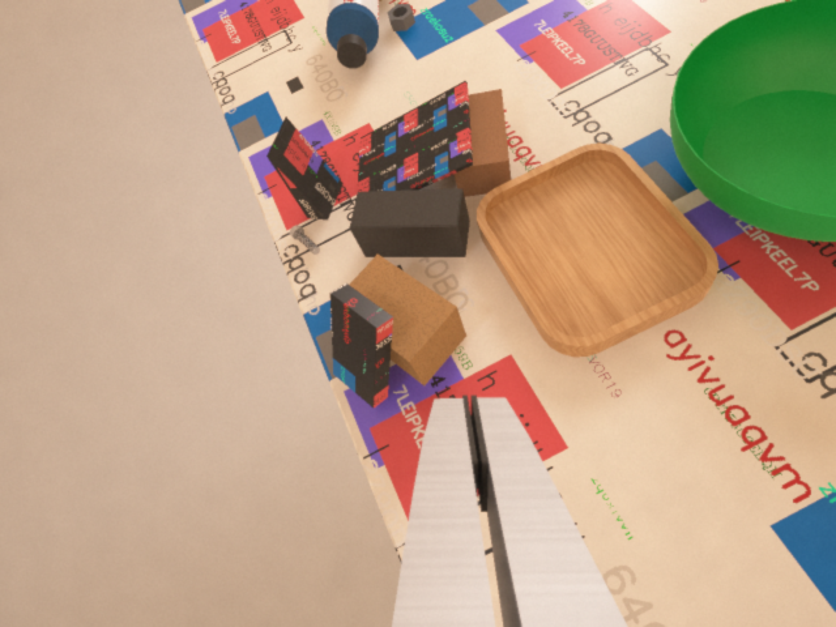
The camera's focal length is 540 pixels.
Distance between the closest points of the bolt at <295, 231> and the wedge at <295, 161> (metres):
0.014
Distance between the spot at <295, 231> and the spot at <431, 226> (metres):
0.139
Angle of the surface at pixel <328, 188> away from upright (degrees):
15
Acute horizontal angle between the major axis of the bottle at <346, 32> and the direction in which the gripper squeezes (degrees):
89
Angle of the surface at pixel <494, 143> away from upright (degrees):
90
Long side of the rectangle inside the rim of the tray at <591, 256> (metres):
0.143
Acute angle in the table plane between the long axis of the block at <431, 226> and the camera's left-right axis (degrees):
8
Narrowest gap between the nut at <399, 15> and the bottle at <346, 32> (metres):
0.009
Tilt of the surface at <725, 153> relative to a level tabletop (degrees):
0
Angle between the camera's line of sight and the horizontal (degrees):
60
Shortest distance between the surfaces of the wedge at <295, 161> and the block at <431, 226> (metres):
0.044
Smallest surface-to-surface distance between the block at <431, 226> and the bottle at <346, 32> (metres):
0.192
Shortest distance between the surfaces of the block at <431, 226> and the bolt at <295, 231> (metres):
0.042
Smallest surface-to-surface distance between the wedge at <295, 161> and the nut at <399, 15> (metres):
0.209
